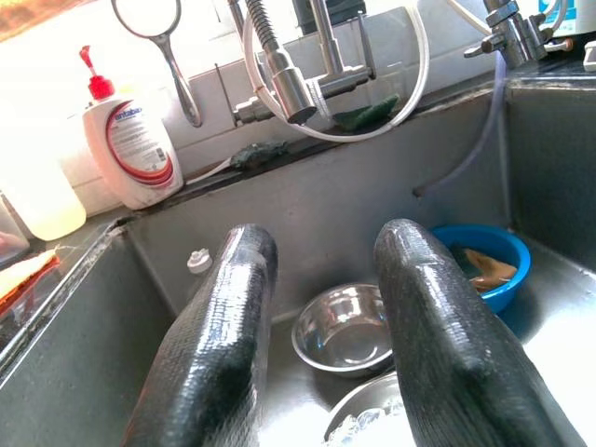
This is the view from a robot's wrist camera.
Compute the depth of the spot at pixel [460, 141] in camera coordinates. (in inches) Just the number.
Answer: 19.3
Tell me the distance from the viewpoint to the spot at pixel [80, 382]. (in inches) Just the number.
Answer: 11.6
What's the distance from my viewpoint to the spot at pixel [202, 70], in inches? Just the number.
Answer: 19.3
